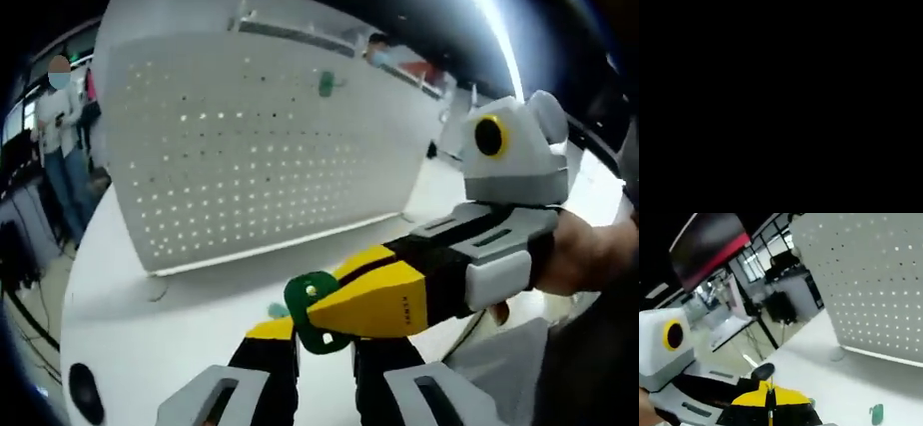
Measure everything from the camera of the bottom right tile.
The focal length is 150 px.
| the white table @ <824, 377> z distance from camera | 36.1 cm. |
| the spot at <768, 306> depth from viewpoint | 281.4 cm. |
| est. distance the white table @ <824, 377> to the spot at <837, 256> | 29.6 cm. |
| the spot at <837, 256> depth | 26.2 cm. |
| the spot at <848, 291> depth (from camera) | 29.6 cm. |
